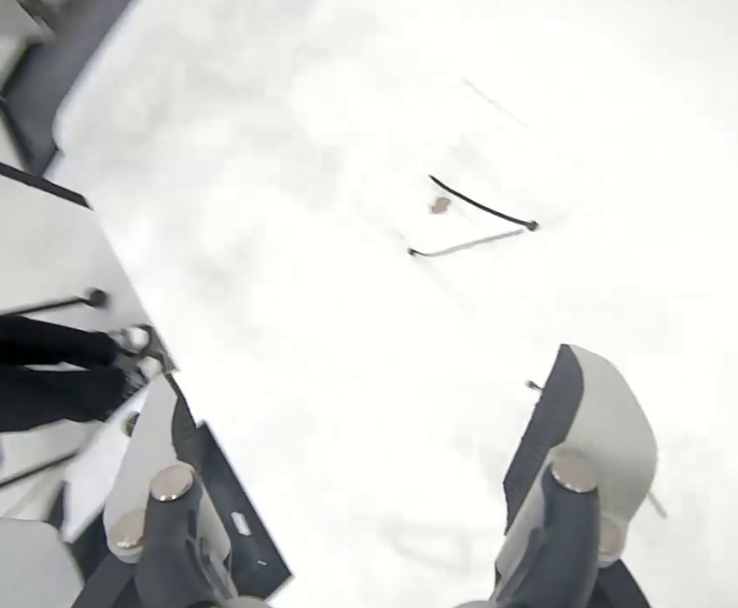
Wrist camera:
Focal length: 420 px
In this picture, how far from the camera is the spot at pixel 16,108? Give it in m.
approx. 0.920 meters
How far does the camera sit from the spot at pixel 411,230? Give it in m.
approx. 0.285 meters
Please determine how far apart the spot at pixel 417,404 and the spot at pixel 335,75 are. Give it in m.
approx. 0.254 meters
